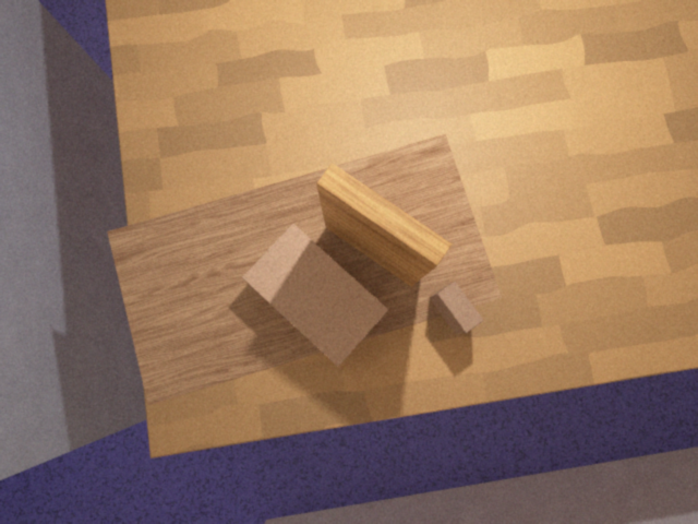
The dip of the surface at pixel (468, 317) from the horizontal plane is 0°.
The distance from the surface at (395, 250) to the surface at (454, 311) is 134 millimetres.
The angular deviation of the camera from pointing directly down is 8°.
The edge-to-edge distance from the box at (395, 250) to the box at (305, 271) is 31 millimetres.
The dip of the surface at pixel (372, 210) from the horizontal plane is 0°.
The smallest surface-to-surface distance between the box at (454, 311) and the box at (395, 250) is 29 millimetres.
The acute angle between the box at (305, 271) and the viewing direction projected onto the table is 48°.
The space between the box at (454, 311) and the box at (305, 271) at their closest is 63 millimetres.
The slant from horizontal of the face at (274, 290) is 0°.
